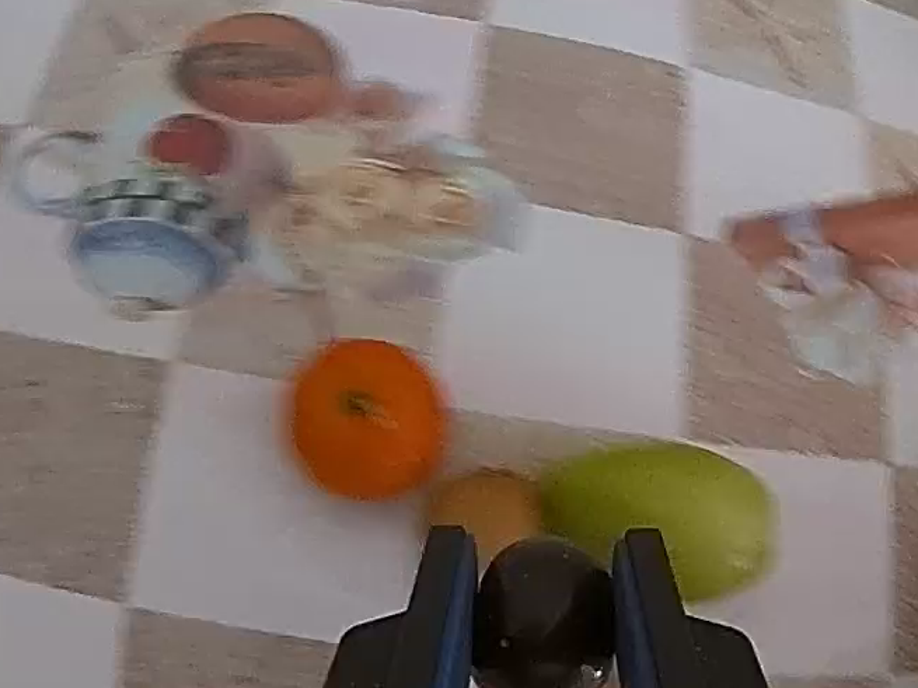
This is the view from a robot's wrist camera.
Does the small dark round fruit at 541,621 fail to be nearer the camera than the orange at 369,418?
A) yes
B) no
B) no
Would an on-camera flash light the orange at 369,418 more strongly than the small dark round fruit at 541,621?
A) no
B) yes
A) no
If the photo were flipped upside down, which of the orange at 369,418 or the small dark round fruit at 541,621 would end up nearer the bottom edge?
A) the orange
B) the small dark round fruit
A) the orange
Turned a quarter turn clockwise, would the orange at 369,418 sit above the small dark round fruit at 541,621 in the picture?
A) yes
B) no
A) yes
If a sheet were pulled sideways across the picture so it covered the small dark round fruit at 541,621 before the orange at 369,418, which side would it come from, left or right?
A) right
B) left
A) right
